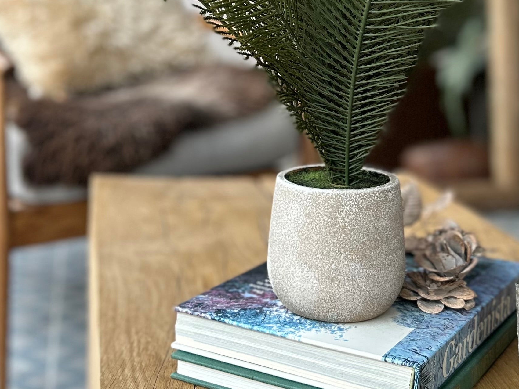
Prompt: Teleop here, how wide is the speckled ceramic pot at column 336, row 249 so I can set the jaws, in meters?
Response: 0.118 m

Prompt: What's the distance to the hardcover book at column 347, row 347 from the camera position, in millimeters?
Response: 1054 mm

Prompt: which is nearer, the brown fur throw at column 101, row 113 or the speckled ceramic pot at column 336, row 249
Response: The speckled ceramic pot

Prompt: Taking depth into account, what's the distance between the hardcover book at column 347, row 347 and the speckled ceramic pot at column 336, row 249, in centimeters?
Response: 8.1 cm

